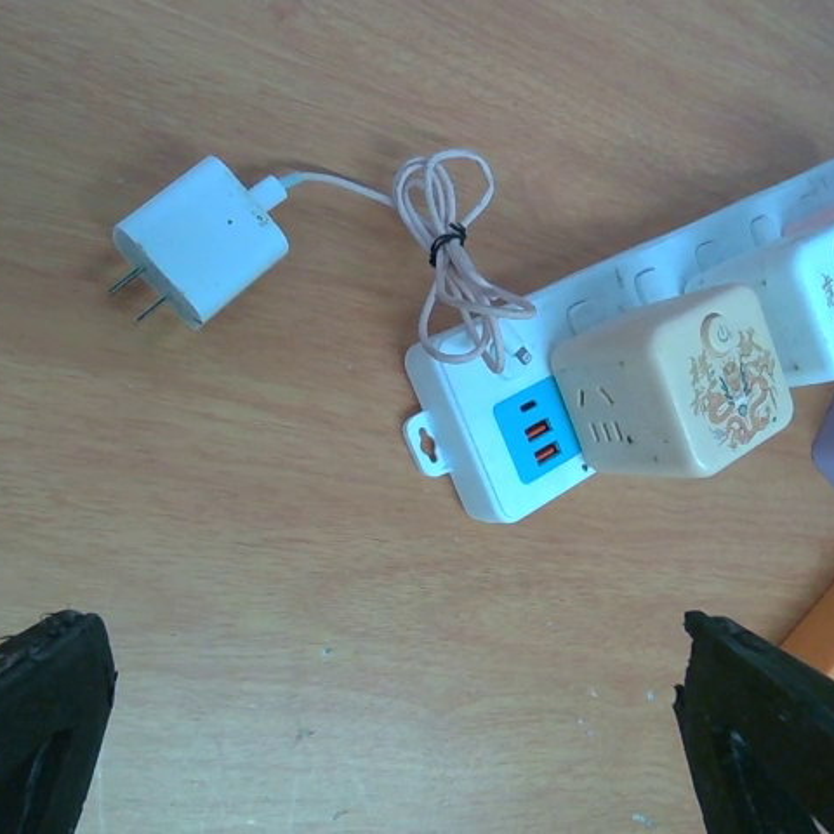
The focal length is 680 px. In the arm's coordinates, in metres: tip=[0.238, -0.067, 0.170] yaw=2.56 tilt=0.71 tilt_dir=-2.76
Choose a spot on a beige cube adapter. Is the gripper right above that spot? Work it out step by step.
Beige cube adapter: at (673, 390)
Going straight down, the gripper lands at: (194, 553)
Offset right in the image: about 0.137 m
Offset up in the image: about 0.056 m
Image right, in the arm's axes = (cos(yaw), sin(yaw)) = (cos(2.56), sin(2.56)) = (-0.836, 0.549)
Image up, in the arm's axes = (-sin(yaw), cos(yaw)) = (-0.549, -0.836)
Move = offset right * image right + offset up * image up = 0.137 * (-0.836, 0.549) + 0.056 * (-0.549, -0.836) = (-0.145, 0.028) m
Goal = tip + move = (0.238, -0.067) + (-0.145, 0.028) = (0.093, -0.039) m
Distance to move = sqrt((-0.145)^2 + 0.028^2) = 0.148 m
Lined up (within 0.02 m)? 0.148 >= 0.02, so no
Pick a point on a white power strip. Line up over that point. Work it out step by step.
White power strip: at (494, 433)
Going straight down, the gripper lands at: (194, 553)
Offset right in the image: about 0.106 m
Offset up in the image: about 0.045 m
Image right, in the arm's axes = (cos(yaw), sin(yaw)) = (cos(2.56), sin(2.56)) = (-0.836, 0.549)
Image up, in the arm's axes = (-sin(yaw), cos(yaw)) = (-0.549, -0.836)
Move = offset right * image right + offset up * image up = 0.106 * (-0.836, 0.549) + 0.045 * (-0.549, -0.836) = (-0.113, 0.021) m
Goal = tip + move = (0.238, -0.067) + (-0.113, 0.021) = (0.125, -0.046) m
Distance to move = sqrt((-0.113)^2 + 0.021^2) = 0.115 m
Lined up to begin with (within 0.02 m)? 0.115 >= 0.02, so no
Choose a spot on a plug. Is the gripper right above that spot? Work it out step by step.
Plug: at (205, 238)
Going straight down, the gripper lands at: (194, 553)
Offset right in the image: about -0.005 m
Offset up in the image: about 0.106 m
Image right, in the arm's axes = (cos(yaw), sin(yaw)) = (cos(2.56), sin(2.56)) = (-0.836, 0.549)
Image up, in the arm's axes = (-sin(yaw), cos(yaw)) = (-0.549, -0.836)
Move = offset right * image right + offset up * image up = -0.005 * (-0.836, 0.549) + 0.106 * (-0.549, -0.836) = (-0.054, -0.091) m
Goal = tip + move = (0.238, -0.067) + (-0.054, -0.091) = (0.184, -0.158) m
Distance to move = sqrt((-0.054)^2 + (-0.091)^2) = 0.106 m
Lined up (within 0.02 m)? 0.106 >= 0.02, so no
